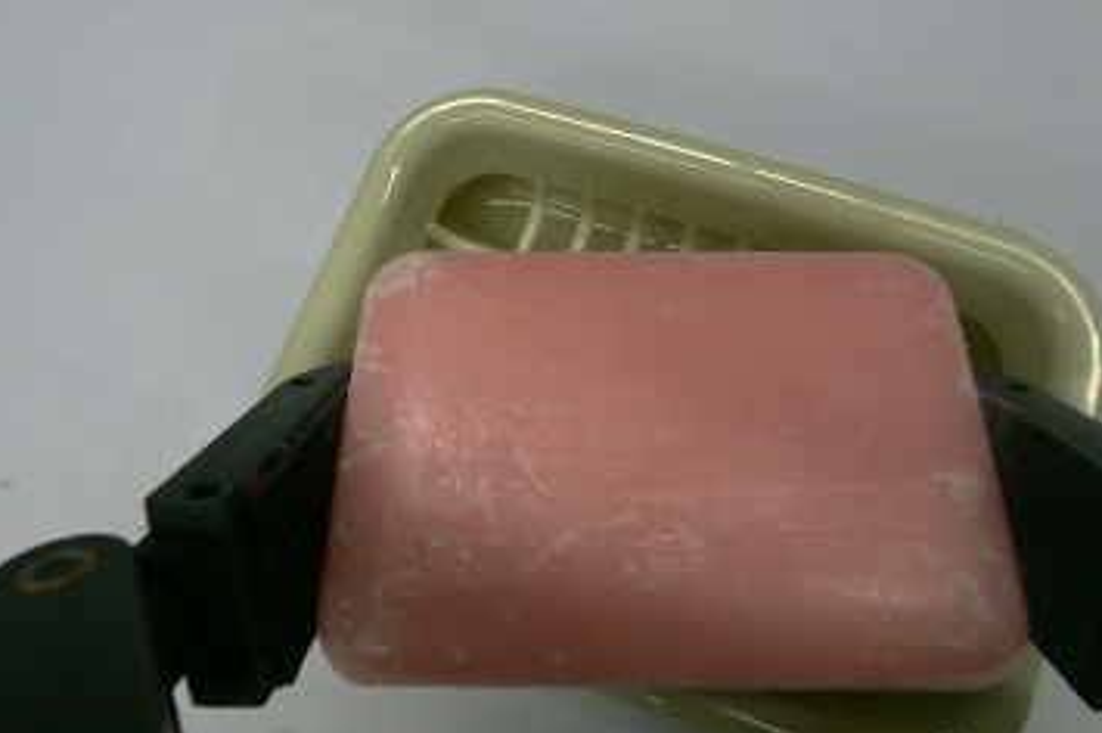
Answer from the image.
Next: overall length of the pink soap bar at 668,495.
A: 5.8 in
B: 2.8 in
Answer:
B
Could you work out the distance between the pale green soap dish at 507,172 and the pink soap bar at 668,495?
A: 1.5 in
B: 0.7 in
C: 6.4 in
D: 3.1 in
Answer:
D
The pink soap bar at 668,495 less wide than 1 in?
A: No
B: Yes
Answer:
A
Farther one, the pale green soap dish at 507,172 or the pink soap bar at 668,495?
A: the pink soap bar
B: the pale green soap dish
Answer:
B
